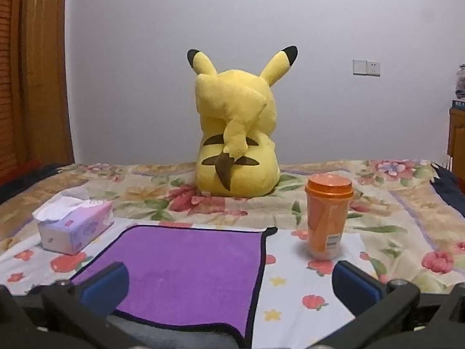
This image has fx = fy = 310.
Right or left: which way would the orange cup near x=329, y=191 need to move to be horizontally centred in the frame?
left
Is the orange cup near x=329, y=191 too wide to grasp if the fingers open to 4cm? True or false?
True
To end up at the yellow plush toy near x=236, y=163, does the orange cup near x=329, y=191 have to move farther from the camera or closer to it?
farther
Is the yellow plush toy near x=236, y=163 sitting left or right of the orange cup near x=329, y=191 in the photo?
left
